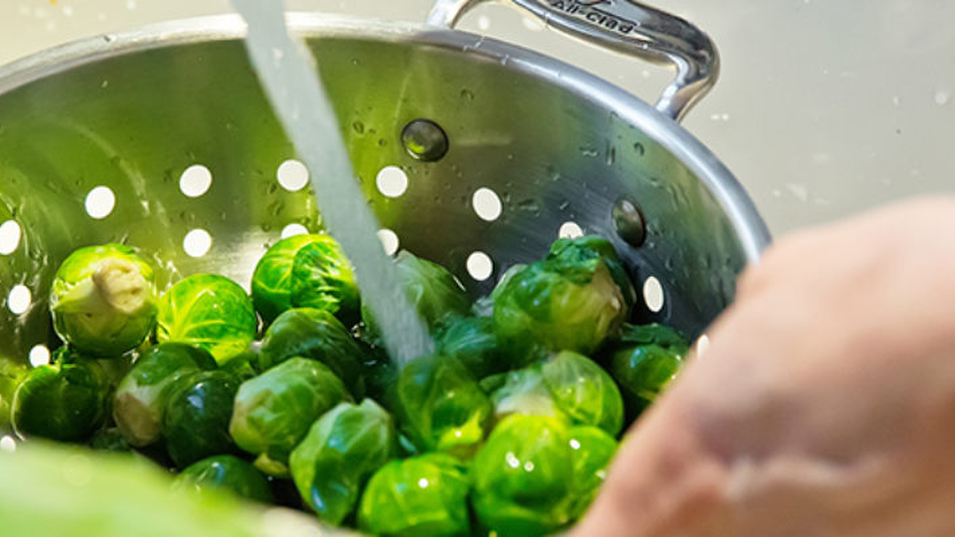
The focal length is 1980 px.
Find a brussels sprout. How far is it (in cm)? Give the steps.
Pixel: (559, 304)
Edges: (494, 308), (627, 302)
Apparent size = sqrt((627 - 494)^2 + (308 - 302)^2) = 133 px
Actual size: about 3.5 cm
Depth = focal length * actual size / apparent size = 1980 * 3.5 / 133 = 52.1 cm
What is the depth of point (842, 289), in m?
0.34
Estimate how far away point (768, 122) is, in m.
0.65
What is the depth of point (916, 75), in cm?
63.2
